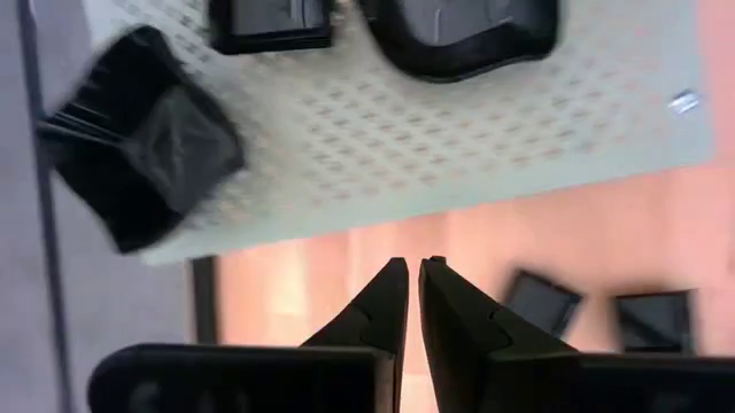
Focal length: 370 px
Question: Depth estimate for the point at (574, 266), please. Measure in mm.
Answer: 333 mm

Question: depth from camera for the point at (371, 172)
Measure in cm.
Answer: 21.0 cm

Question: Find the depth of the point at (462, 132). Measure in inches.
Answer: 7.8 in

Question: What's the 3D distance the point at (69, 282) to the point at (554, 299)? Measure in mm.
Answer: 1689 mm

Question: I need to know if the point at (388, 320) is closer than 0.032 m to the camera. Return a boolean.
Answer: false

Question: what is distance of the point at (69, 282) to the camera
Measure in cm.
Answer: 138.8 cm

